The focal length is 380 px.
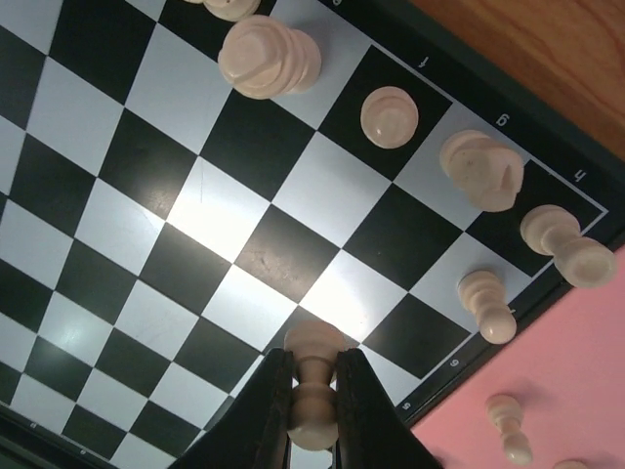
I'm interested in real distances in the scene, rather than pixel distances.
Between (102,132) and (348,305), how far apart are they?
115 millimetres

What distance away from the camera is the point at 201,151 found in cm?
13.9

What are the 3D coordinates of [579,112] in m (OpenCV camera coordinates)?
(0.092, -0.042, 0.131)

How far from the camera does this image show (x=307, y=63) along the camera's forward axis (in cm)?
10.9

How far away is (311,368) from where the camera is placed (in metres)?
0.09

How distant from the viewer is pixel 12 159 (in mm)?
152

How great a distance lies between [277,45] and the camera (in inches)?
2.98

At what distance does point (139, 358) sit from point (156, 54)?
13.5cm

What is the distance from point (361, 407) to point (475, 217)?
0.302 feet

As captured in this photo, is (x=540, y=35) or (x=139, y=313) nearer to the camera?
(x=540, y=35)

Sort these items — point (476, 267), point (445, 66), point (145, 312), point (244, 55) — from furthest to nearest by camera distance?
point (145, 312) > point (476, 267) > point (445, 66) > point (244, 55)

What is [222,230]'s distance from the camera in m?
0.15

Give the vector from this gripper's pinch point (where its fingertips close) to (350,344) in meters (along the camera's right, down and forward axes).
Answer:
(0.015, 0.013, 0.067)

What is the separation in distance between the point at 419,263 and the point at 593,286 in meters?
0.05

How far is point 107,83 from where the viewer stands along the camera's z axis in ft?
0.44

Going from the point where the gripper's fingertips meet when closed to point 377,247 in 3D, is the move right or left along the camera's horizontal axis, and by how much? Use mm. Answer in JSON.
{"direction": "right", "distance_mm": 23}

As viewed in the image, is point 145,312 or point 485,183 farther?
point 145,312

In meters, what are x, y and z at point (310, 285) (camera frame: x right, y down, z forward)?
(-0.001, 0.021, 0.153)

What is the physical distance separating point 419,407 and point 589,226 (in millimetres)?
102

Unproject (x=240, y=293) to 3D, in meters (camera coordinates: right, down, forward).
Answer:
(-0.030, 0.025, 0.160)

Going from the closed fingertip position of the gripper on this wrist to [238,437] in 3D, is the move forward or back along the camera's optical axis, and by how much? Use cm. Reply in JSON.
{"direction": "back", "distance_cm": 4.1}

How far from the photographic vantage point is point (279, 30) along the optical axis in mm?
79

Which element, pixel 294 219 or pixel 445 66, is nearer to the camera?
pixel 445 66

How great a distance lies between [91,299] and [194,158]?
0.288 feet

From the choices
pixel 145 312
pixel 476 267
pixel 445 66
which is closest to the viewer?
pixel 445 66

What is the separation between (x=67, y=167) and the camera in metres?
0.15

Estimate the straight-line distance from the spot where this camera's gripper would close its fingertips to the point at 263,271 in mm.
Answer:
65
